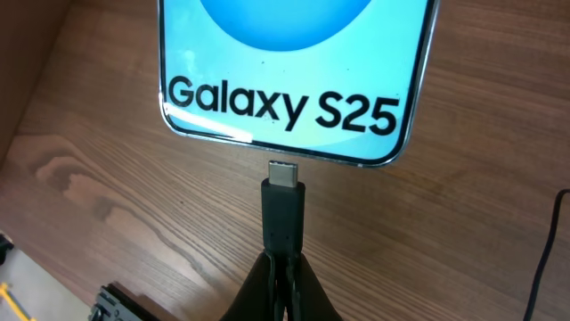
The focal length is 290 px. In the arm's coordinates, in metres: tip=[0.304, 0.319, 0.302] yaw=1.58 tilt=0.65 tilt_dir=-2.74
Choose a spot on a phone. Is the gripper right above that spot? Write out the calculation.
Phone: pixel (291, 74)
Going straight down, the gripper lands at: (348, 222)
Gap right in the picture ~ 0.010 m, ignoring height (the point only appears left of the landing spot because of the viewpoint)
Gap up in the picture ~ 0.053 m
Picture right, in the arm's axes = (cos(yaw), sin(yaw)) = (cos(1.58), sin(1.58)) = (-0.009, 1.000)
Picture up, in the arm's axes = (-sin(yaw), cos(yaw)) = (-1.000, -0.009)
Move = gap right * picture right + gap up * picture up = 0.010 * (-0.009, 1.000) + 0.053 * (-1.000, -0.009) = (-0.053, 0.010) m
Target = tip + move = (0.304, 0.319) + (-0.053, 0.010) = (0.251, 0.329) m
Length of the move = sqrt((-0.053)**2 + 0.010**2) = 0.054 m
Lined up (within 0.02 m)? 0.054 >= 0.02, so no
